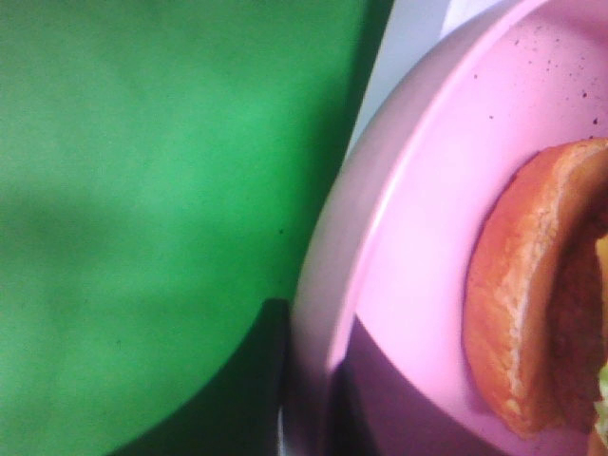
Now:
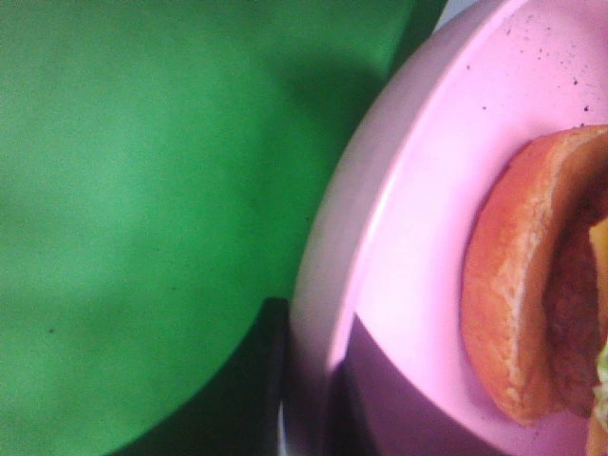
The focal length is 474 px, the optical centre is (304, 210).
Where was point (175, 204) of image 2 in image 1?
[91, 269]
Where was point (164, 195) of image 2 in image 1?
[73, 262]
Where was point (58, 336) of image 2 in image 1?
out of view
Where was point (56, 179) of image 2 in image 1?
out of view
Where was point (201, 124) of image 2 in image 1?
[106, 168]
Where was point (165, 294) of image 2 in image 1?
[105, 374]
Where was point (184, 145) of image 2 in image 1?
[87, 198]
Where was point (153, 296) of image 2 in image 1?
[89, 380]
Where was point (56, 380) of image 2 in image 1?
out of view
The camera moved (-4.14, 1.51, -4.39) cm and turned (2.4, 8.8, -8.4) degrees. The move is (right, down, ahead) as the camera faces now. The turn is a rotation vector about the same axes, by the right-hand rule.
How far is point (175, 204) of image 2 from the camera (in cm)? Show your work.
In image 1: (91, 269)
Lens distortion: small
Without the rotation = (91, 269) rotated by (-2.4, -8.8, 8.4) degrees = (-14, 255)
Disparity in x = -14 - 175 = -189 px
Pixels from centre = -14 - 304 = -318 px
Depth = (focal length * move right - pixels from centre * move ahead) / disparity = (474 * (-4.14) - (-318) * (-4.39)) / (-189) = (-1962.36 - 1396.02) / (-189) = -3358.38 / (-189) = 17.8 cm
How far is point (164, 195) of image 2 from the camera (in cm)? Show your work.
In image 1: (73, 262)
Lens distortion: small
Without the rotation = (73, 262) rotated by (-2.4, -8.8, 8.4) degrees = (-34, 245)
Disparity in x = -34 - 164 = -198 px
Pixels from centre = -34 - 304 = -338 px
Depth = (focal length * move right - pixels from centre * move ahead) / disparity = (474 * (-4.14) - (-338) * (-4.39)) / (-198) = (-1962.36 - 1483.82) / (-198) = -3446.18 / (-198) = 17.4 cm
